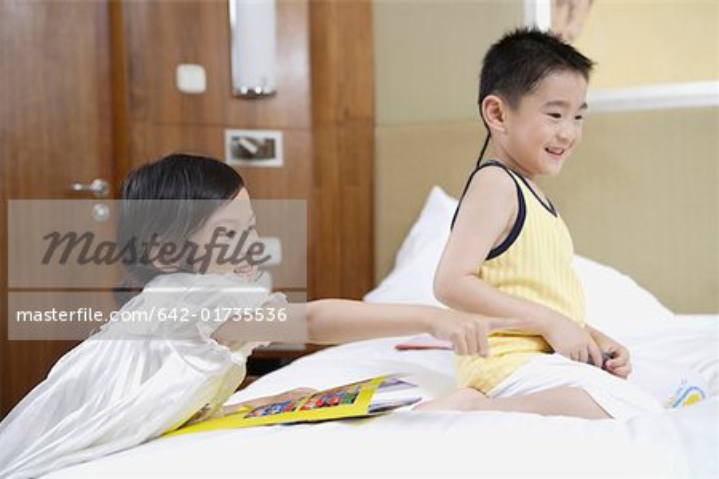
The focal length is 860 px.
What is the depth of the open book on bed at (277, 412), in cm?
101.6
